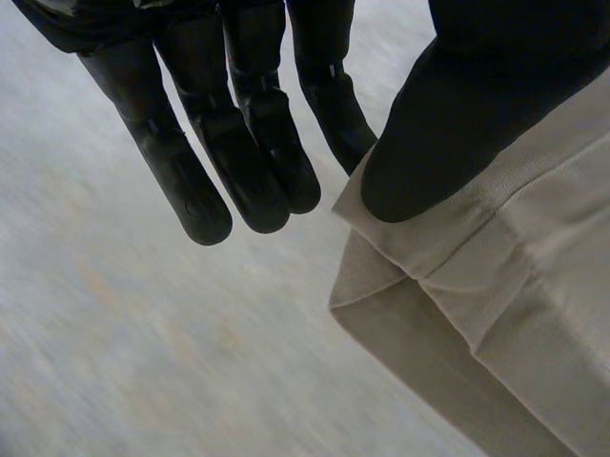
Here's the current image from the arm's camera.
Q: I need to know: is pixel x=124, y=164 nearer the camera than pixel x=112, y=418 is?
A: No.
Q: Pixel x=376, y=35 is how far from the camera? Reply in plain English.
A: 69.8 cm or so.
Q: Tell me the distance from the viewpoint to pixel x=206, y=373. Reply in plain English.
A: Estimated at 52.6 cm.
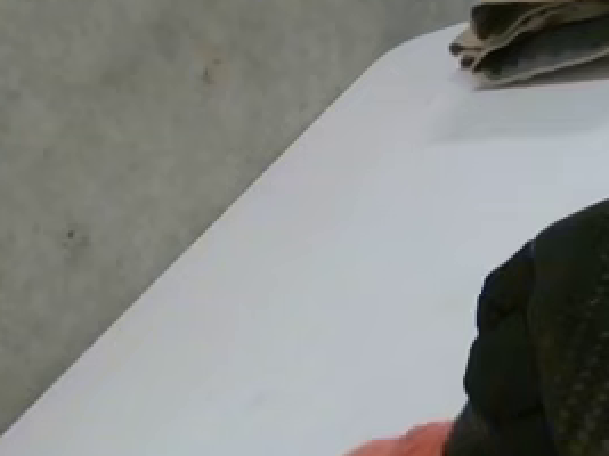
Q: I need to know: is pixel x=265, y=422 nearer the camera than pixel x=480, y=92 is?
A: Yes.
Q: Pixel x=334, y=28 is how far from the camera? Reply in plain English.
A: 94.4 cm or so.
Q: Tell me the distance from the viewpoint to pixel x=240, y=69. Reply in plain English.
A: Estimated at 85.4 cm.
